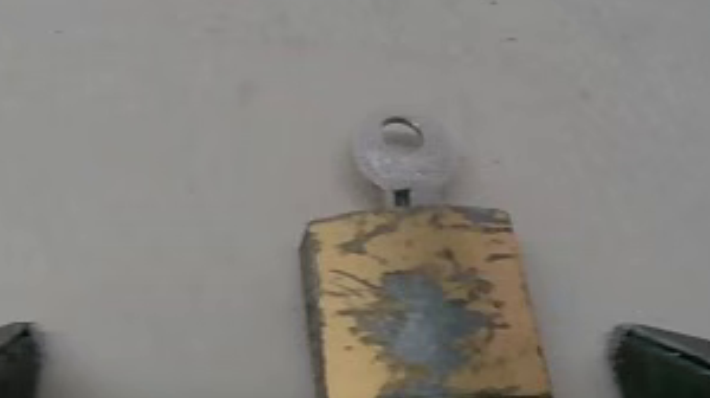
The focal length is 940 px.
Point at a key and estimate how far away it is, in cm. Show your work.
Location: (401, 162)
Endpoints: (355, 156), (452, 164)
Span in pixels = sqrt((452 - 355)^2 + (164 - 156)^2) = 97 px
Physical span: about 1.2 cm
Depth = focal length * physical span / span in pixels = 940 * 1.2 / 97 = 11.6 cm
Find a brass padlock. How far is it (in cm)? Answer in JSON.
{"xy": [424, 318], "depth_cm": 10.0}
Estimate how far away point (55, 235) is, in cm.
11.3
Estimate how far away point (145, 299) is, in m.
0.109
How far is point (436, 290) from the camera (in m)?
0.101
